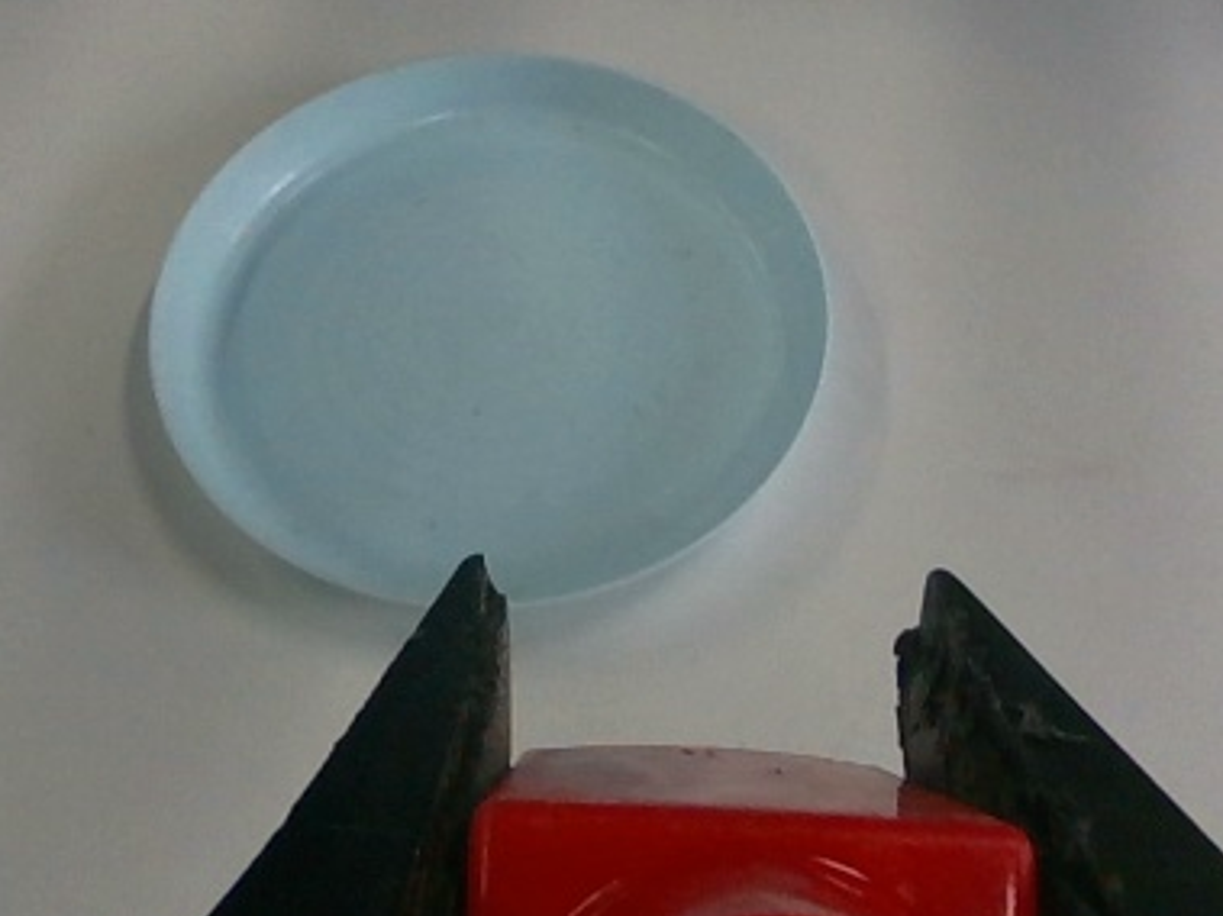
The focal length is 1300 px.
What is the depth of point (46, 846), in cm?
28.6
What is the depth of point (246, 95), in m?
0.42
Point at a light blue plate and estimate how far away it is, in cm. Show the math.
Location: (492, 304)
Opposite edges: (152, 337), (823, 319)
Apparent span = sqrt((823 - 152)**2 + (337 - 319)**2) = 671 px
Physical span ~ 18.1 cm
Depth = focal length * physical span / apparent span = 1300 * 18.1 / 671 = 35.1 cm
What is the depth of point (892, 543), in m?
0.33
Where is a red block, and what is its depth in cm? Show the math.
Location: (672, 901)
Opposite edges: (472, 904), (1034, 904)
Apparent span = 1034 - 472 = 562 px
Physical span ~ 3.2 cm
Depth = focal length * physical span / apparent span = 1300 * 3.2 / 562 = 7.4 cm
